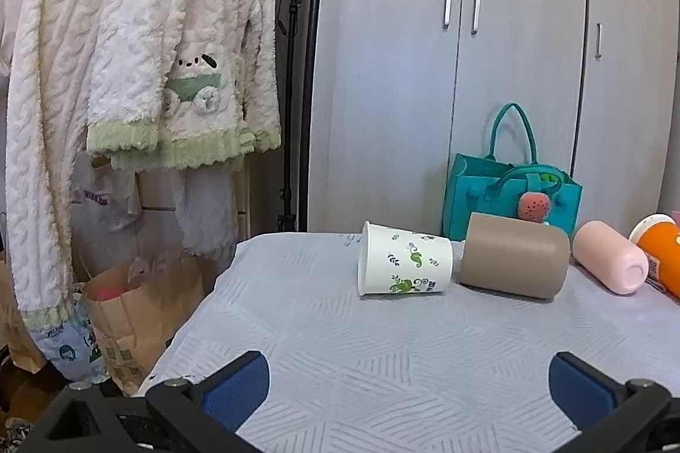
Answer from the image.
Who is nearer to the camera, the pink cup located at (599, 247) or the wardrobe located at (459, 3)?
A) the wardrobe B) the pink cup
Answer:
B)
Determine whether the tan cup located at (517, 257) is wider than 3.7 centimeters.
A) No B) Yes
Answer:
B)
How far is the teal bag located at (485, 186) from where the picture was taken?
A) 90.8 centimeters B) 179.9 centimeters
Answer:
A)
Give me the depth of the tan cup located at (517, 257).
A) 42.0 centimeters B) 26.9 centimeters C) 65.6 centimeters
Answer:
A)
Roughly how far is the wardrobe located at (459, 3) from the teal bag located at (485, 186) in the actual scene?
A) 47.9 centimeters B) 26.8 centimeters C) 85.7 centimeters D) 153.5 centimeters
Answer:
A)
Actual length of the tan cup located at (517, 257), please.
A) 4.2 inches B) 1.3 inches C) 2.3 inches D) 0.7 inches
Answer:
A)
